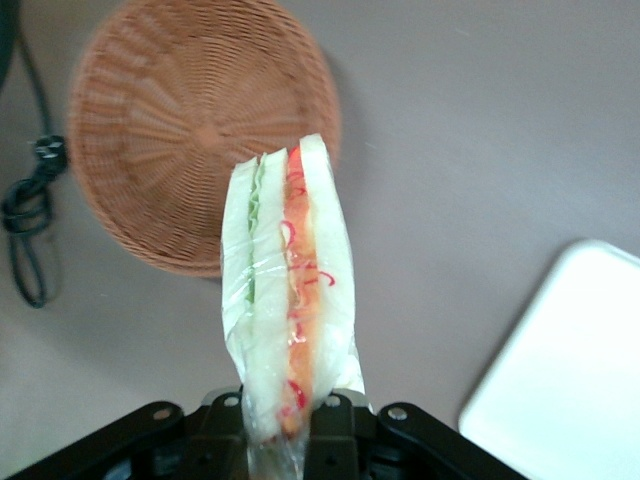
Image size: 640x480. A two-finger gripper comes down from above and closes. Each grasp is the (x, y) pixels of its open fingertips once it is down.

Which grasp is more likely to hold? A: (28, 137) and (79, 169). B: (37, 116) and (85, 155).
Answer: A

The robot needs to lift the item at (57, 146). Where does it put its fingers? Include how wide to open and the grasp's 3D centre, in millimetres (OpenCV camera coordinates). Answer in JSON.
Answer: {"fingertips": [[29, 139], [76, 172]], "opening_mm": 73, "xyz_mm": [-326, -108, 465]}

